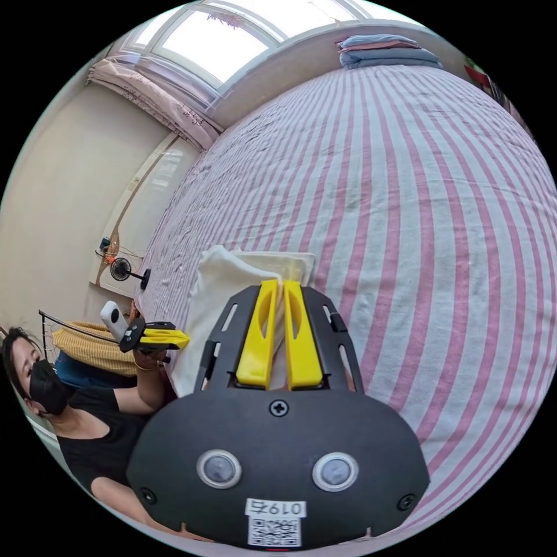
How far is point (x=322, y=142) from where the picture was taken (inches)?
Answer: Point (x=322, y=142) sits about 12 in away.
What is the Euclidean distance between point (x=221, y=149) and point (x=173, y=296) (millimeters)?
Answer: Close to 1246 mm.
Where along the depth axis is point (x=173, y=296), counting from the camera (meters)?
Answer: The depth is 0.57 m.
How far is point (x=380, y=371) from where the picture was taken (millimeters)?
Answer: 130 mm.
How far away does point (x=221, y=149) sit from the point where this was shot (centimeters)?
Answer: The depth is 103 cm.
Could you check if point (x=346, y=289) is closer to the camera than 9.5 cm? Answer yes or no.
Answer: No.
